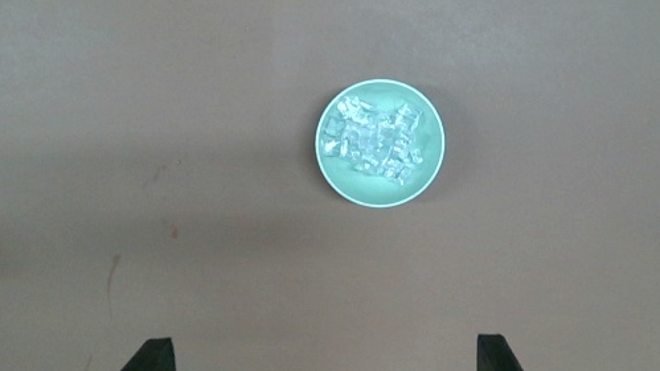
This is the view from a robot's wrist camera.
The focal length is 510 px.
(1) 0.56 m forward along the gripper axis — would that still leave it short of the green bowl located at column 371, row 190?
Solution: no
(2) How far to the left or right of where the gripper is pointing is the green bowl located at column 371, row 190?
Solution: Close to 0.027 m right.
